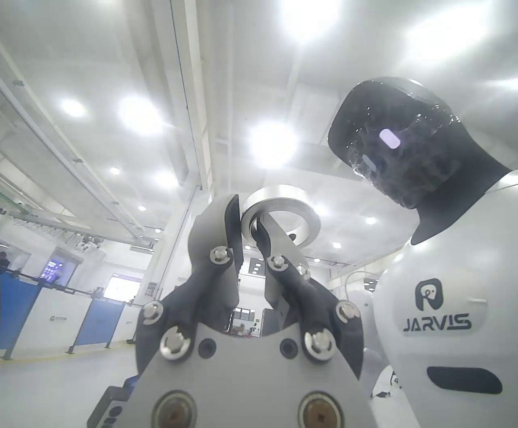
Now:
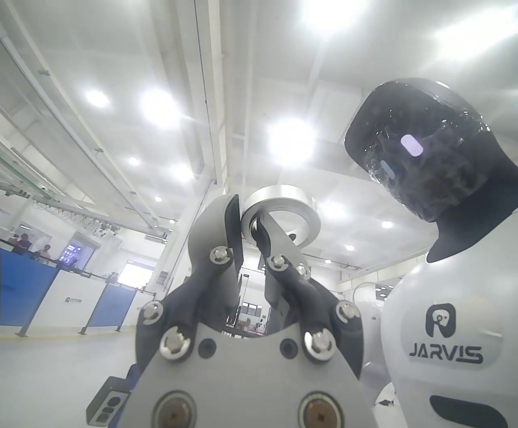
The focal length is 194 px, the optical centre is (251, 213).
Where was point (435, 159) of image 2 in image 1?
[412, 150]
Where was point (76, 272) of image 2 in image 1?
[59, 289]
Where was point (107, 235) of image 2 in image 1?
[90, 249]
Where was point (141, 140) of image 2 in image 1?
[122, 149]
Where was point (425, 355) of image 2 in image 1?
[418, 328]
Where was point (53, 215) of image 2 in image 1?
[31, 230]
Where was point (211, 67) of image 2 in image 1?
[191, 73]
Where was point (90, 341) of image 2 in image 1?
[79, 360]
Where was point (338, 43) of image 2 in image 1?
[314, 47]
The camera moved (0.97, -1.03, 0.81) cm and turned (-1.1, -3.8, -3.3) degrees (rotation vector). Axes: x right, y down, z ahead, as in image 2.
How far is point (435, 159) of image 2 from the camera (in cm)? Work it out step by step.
Match in image 1: (412, 150)
Lens distortion: too large to triangulate
Depth ≈ 23.3 cm
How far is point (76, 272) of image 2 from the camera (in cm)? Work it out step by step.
Match in image 1: (59, 289)
Lens distortion: too large to triangulate
Depth ≈ 311.9 cm
